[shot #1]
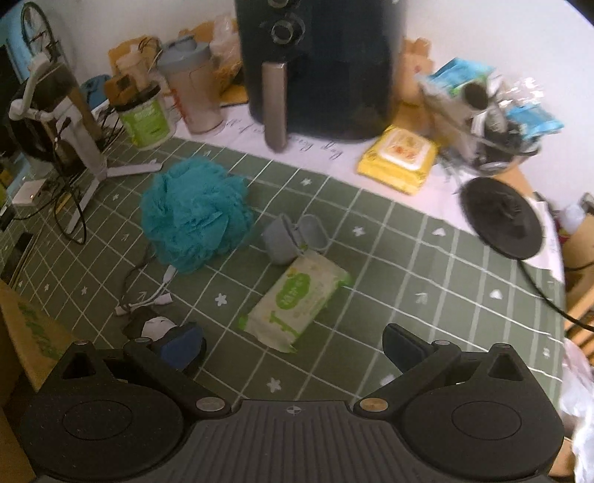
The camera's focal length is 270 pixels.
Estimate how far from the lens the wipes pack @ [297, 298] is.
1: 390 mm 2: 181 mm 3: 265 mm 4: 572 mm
3

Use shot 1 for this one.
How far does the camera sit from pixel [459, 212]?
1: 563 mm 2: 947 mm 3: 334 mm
3

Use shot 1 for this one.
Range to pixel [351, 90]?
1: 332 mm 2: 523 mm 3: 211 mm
1

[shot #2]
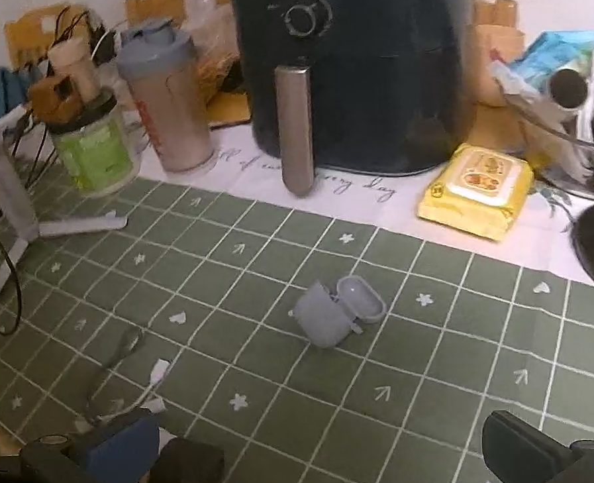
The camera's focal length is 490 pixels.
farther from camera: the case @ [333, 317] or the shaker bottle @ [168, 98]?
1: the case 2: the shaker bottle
2

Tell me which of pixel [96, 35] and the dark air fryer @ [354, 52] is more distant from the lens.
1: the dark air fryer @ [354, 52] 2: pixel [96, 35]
2

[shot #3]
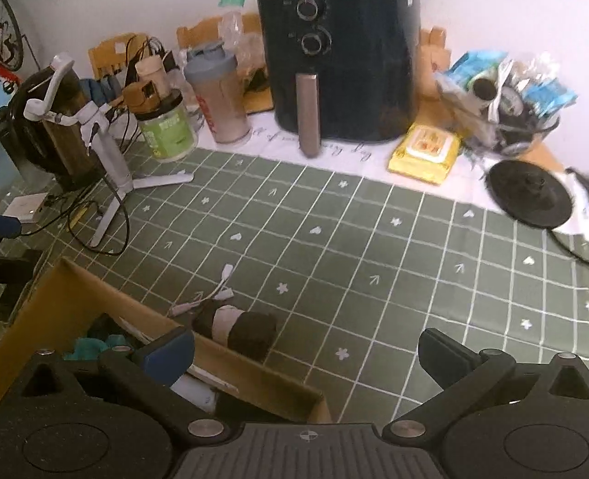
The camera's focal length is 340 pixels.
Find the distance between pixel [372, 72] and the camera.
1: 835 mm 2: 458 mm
2

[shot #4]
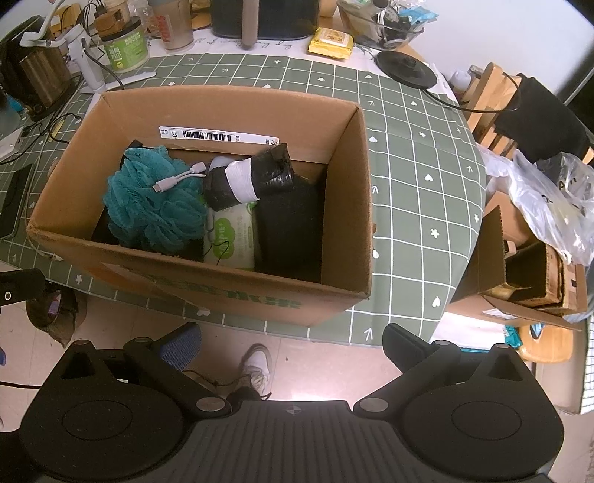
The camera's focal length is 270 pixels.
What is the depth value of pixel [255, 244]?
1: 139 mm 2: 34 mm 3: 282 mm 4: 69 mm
3

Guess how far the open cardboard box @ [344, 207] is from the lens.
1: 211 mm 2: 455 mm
1

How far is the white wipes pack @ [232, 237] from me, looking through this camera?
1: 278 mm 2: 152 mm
1

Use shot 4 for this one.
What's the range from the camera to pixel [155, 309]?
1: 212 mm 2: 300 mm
2

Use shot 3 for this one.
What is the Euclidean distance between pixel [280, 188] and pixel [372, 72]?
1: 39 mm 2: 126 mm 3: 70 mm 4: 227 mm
4

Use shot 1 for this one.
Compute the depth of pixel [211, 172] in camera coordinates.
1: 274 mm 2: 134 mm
1

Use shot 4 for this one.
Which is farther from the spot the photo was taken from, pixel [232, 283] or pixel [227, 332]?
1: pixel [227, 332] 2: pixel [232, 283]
1

